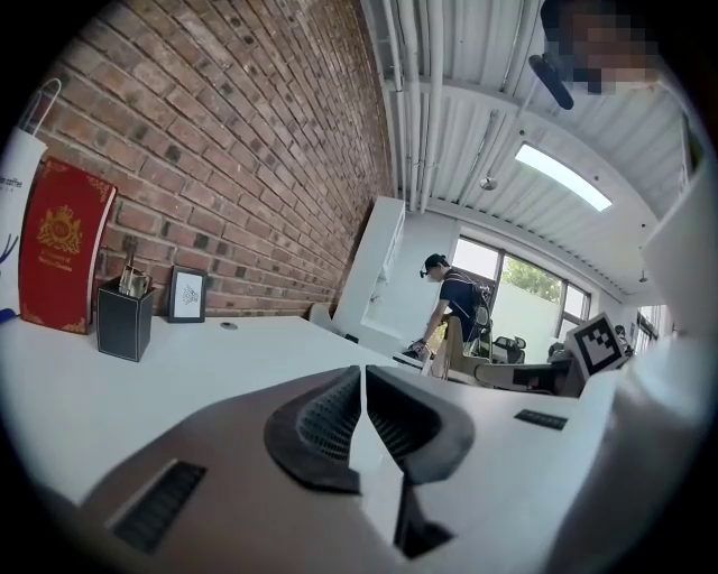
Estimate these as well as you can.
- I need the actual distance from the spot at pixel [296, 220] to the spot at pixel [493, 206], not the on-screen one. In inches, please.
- 112.7 in.
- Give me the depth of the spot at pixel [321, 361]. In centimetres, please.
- 50.6 cm.
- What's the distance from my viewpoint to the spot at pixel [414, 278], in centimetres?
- 249.3 cm.
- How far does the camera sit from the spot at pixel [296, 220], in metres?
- 0.729 m.
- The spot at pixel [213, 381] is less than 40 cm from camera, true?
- Yes.
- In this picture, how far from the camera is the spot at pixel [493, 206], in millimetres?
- 2068 mm.
